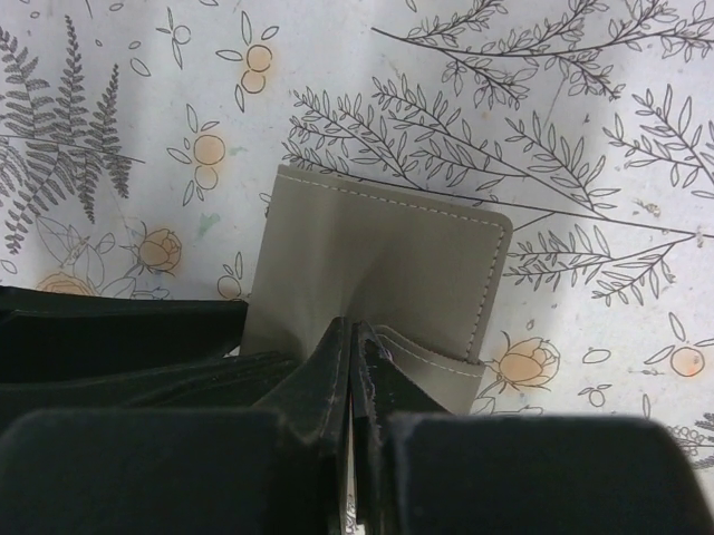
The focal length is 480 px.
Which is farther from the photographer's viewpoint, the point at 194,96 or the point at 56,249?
the point at 56,249

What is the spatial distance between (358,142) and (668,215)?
0.318ft

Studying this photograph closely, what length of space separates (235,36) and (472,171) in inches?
3.68

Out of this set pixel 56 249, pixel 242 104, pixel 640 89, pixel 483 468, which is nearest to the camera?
pixel 483 468

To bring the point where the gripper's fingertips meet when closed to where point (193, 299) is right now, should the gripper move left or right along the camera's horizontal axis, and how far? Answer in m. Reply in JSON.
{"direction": "left", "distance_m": 0.061}

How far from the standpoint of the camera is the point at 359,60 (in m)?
0.16

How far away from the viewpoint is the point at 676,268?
142 millimetres

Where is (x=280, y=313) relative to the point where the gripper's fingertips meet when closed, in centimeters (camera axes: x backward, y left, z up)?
(-1.1, 2.4, 0.5)

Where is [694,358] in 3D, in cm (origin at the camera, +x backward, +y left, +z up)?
(-14.4, -10.2, -2.7)

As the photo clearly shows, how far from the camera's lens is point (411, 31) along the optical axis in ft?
0.50

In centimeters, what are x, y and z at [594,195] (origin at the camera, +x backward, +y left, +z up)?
(-14.5, -7.1, 2.2)

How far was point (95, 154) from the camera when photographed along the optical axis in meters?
0.19

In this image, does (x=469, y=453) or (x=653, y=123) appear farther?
(x=653, y=123)

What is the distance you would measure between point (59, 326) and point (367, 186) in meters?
0.10

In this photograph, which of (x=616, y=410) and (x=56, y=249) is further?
(x=56, y=249)

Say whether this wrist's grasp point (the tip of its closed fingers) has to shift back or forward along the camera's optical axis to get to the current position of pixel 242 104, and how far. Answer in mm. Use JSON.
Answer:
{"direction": "forward", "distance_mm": 20}

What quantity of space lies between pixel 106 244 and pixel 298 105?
0.10 meters

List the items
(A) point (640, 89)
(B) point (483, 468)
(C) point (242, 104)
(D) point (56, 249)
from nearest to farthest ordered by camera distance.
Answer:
(B) point (483, 468) → (A) point (640, 89) → (C) point (242, 104) → (D) point (56, 249)

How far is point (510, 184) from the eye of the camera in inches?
5.94

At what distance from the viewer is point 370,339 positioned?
0.12m

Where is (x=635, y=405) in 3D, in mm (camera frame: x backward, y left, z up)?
(-150, -87, -43)

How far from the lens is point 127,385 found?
4.61 inches

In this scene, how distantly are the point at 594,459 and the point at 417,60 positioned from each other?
5.68 inches

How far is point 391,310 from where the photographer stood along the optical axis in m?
0.15

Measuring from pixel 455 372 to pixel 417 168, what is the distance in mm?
66

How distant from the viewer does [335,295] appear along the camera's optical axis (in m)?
0.15

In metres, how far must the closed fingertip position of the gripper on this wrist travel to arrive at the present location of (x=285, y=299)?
0.03
